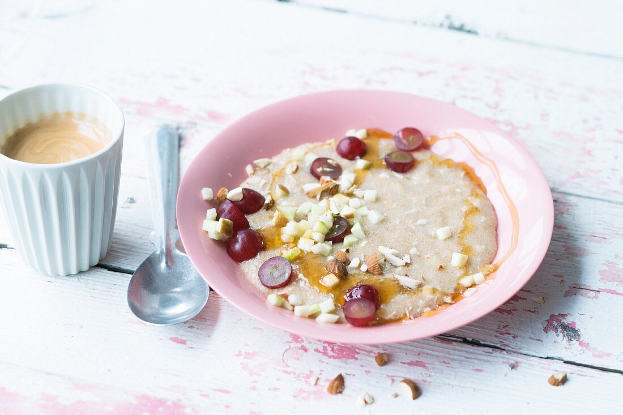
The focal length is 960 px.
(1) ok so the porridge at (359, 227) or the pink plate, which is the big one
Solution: pink plate
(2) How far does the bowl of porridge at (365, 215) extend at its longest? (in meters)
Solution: 0.219
